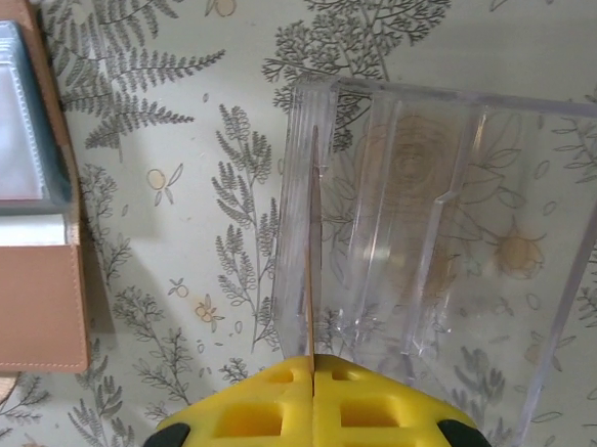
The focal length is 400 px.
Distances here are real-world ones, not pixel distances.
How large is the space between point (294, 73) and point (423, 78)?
47 millimetres

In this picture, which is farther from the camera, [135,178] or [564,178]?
[135,178]

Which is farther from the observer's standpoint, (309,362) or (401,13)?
(401,13)

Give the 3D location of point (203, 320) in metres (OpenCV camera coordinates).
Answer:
(-0.044, 0.045, 0.188)

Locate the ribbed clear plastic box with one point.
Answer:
(468, 233)

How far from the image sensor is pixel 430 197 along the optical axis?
0.154 metres

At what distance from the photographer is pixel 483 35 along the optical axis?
5.32 inches

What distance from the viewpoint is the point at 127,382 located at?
0.676 ft

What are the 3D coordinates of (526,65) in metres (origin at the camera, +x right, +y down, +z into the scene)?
(0.079, -0.055, 0.136)

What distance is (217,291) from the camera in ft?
0.596

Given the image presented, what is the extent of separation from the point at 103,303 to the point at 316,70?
14.6 cm

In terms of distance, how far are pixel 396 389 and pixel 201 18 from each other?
14.0 cm

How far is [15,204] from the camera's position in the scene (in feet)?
0.547

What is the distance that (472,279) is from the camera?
0.531ft

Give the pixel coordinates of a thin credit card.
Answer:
(311, 254)

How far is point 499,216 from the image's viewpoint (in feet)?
0.501

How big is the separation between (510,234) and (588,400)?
88mm

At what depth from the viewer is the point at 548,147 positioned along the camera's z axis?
0.143 m
